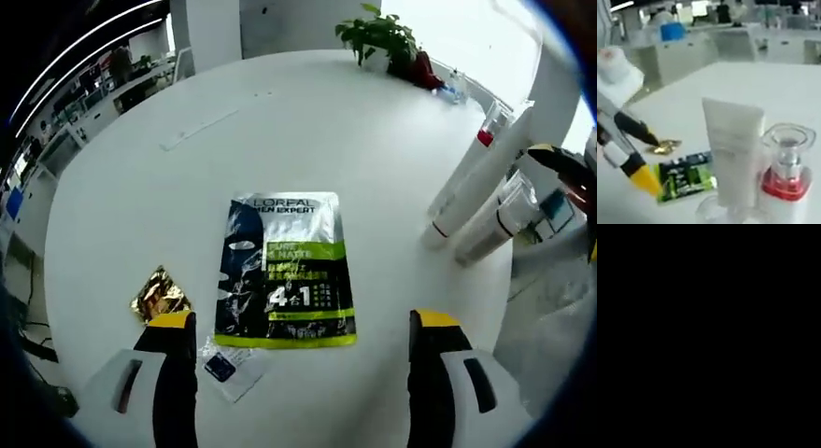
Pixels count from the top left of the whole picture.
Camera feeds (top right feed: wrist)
[INFO] closer to camera (the white tube near (733, 149) vs pixel (624, 8)): The white tube near (733, 149).
[INFO] pixel (782, 122) z-depth: 55.0 cm.
[INFO] depth of pixel (777, 162): 17.5 cm.
[INFO] viewer distance to the red-collared pump bottle near (785, 194): 17.0 cm.
[INFO] depth diff pixel (623, 1) - pixel (817, 70): 361.1 cm.
[INFO] depth to pixel (657, 57): 316.2 cm.
[INFO] sensor-to-pixel (802, 186) distance: 17.0 cm.
